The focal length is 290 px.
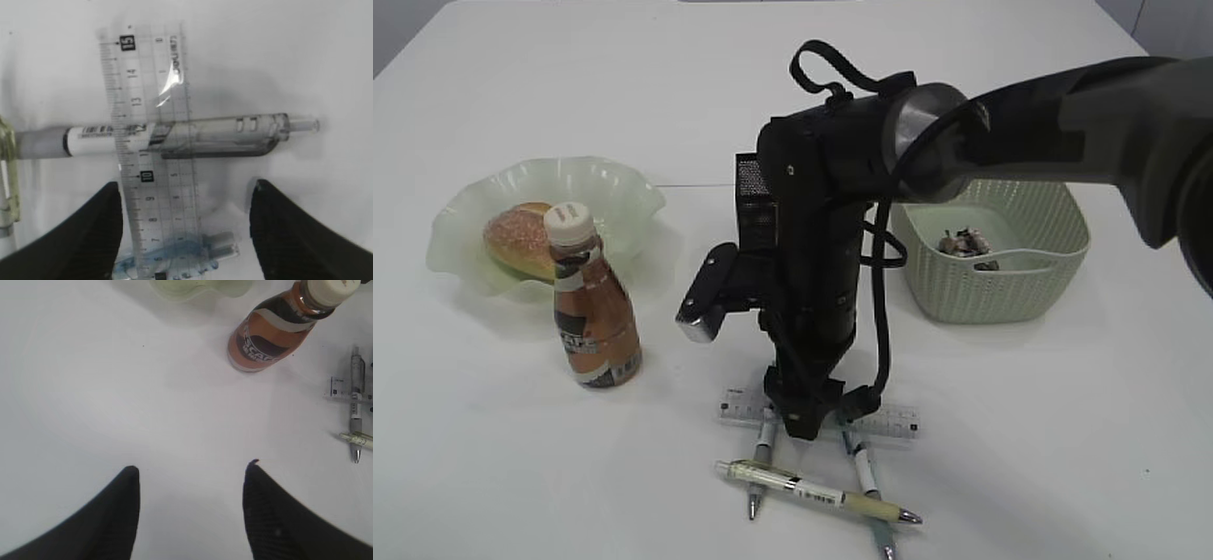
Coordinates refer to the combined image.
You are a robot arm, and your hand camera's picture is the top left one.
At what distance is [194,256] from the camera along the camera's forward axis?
126 mm

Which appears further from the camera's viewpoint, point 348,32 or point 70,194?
point 70,194

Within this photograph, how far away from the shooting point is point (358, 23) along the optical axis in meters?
0.099

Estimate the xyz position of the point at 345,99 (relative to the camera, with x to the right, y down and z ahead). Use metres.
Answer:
(0.059, -0.011, 0.108)

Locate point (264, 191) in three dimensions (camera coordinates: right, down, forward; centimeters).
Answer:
(2.8, 2.3, 10.5)

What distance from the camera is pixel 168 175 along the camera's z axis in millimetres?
118

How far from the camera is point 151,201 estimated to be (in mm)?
123

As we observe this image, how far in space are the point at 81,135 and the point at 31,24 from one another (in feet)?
0.145

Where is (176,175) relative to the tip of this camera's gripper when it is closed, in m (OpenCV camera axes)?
(-0.004, -0.006, -0.003)

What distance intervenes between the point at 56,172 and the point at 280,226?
0.309 ft

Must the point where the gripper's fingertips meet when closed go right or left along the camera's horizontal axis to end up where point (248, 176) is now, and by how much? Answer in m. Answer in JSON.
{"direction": "right", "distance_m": 0.027}

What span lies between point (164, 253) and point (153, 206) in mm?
23

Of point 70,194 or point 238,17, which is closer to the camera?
point 238,17

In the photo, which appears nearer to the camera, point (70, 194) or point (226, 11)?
point (226, 11)

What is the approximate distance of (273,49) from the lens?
0.340 ft

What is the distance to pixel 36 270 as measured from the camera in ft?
0.207

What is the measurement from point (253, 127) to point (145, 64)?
0.047 m

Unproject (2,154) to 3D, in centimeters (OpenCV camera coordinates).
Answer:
(-6.9, 0.9, 10.8)

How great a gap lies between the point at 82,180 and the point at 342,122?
110mm

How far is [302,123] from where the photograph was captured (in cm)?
11.1

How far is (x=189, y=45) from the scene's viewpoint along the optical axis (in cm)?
10.5

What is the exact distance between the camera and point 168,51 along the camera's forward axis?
4.16 inches

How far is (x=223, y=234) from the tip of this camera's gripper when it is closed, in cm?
3.0

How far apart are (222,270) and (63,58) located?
0.385ft

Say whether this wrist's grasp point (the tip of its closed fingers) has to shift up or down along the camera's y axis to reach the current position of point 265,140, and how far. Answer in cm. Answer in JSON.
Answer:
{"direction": "up", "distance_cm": 2.1}
